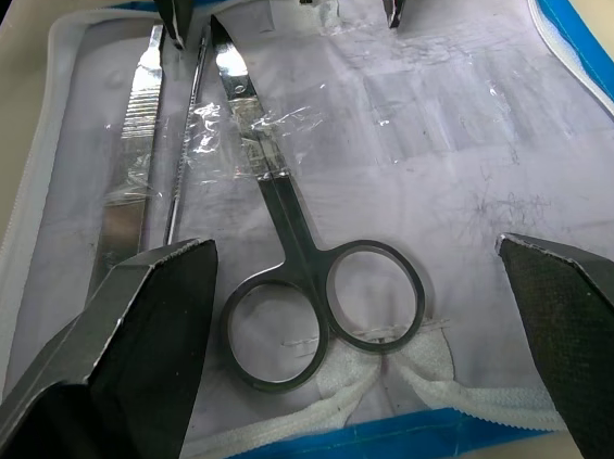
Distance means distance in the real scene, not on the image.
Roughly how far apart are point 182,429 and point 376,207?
68 millimetres

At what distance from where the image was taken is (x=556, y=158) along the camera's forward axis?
0.380 ft

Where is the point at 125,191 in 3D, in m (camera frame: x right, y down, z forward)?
(-0.051, -0.011, 0.120)

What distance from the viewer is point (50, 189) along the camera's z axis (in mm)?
124

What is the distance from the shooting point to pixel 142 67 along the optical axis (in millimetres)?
145

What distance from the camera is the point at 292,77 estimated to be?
0.463 ft

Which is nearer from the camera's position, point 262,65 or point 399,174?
point 399,174

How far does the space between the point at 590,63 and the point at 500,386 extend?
10.7 cm

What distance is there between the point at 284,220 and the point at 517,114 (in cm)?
7.7

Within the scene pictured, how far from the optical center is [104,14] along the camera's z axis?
0.163 m

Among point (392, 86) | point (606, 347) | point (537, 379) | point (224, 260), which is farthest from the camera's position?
point (392, 86)

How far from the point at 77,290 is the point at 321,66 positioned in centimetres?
10.1

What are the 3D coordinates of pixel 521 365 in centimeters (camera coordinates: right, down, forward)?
(4.5, 2.9, 8.9)

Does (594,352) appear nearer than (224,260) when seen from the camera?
Yes

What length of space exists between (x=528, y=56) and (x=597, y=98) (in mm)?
25

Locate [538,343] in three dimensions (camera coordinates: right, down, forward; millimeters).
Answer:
(49, 24, 89)

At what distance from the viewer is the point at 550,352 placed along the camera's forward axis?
83 mm

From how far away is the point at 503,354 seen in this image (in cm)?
9.1

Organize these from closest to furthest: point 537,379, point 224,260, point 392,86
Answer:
point 537,379, point 224,260, point 392,86

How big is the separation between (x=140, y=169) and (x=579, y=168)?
4.85 inches

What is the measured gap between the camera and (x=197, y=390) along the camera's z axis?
8.7 centimetres

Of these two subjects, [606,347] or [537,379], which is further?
[537,379]

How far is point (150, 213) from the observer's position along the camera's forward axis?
11.6 cm
